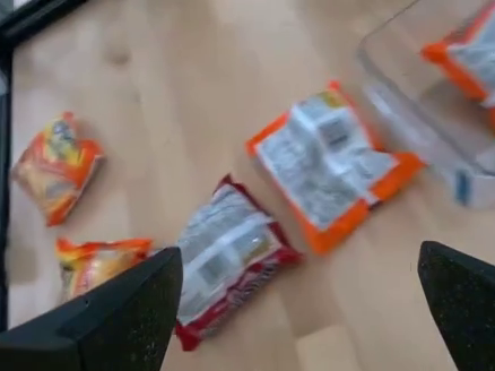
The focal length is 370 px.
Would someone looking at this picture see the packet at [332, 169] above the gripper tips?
yes
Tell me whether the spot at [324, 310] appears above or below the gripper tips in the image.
below
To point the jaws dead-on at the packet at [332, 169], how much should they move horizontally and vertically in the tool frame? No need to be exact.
right: 0.05 metres / down: 0.03 metres
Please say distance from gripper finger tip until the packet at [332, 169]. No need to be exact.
0.24 metres
